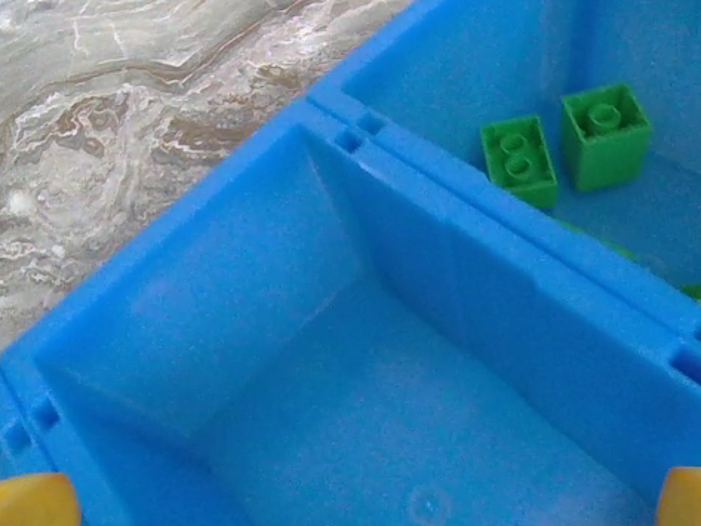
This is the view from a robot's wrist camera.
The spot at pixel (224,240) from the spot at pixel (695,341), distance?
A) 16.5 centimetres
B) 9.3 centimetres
A
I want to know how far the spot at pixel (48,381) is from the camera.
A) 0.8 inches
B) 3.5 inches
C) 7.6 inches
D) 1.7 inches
C
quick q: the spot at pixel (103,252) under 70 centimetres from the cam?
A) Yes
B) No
A
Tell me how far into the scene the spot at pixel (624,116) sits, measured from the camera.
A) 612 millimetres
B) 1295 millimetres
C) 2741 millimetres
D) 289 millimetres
D
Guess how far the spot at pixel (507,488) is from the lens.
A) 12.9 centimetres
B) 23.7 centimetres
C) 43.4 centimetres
B
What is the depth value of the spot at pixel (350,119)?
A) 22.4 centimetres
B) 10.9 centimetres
A
